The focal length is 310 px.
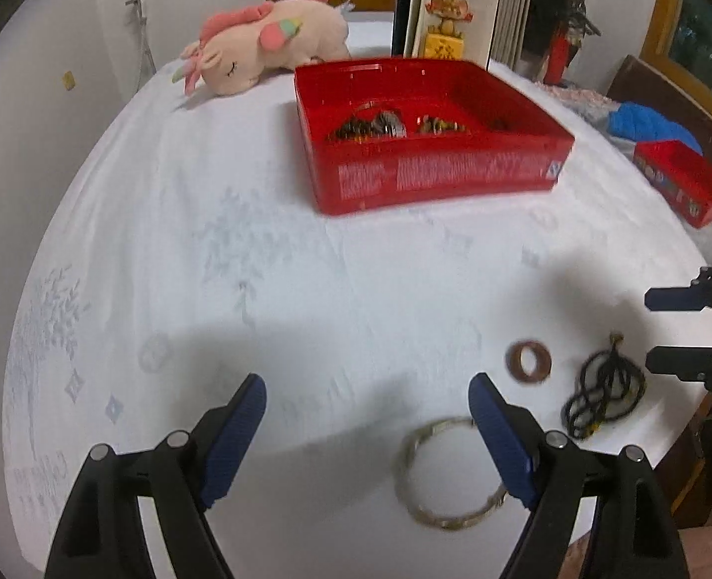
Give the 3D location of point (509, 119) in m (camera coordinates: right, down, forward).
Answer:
(0.185, -0.212, 0.300)

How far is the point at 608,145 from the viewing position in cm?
35.6

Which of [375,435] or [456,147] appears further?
[456,147]

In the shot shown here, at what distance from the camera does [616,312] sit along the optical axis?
185mm

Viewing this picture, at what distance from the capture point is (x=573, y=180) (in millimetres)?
279

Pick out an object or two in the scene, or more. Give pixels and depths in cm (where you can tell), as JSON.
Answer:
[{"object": "thin silver bangle", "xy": [448, 476]}, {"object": "white embossed tablecloth", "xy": [267, 272], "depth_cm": 21.4}, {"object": "open tin box", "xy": [436, 173], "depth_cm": 22.3}, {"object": "pink plush toy", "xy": [267, 44]}, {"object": "flat reddish-brown ring disc", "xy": [529, 362]}]

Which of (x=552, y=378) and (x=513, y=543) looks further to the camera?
(x=552, y=378)

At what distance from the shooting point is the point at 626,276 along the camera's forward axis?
0.669 feet

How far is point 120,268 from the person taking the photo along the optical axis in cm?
22.7

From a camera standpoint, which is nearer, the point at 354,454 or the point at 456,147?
the point at 354,454

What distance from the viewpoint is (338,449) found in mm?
151

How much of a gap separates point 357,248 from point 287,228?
2.38 inches

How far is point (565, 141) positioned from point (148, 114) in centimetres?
69.1

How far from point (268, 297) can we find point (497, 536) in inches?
8.33

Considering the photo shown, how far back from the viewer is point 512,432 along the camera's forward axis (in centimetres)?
7.3

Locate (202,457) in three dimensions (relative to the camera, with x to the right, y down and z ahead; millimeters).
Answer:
(-42, 44, 65)

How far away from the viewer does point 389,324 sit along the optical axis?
0.190m

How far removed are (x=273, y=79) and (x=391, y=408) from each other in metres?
0.554
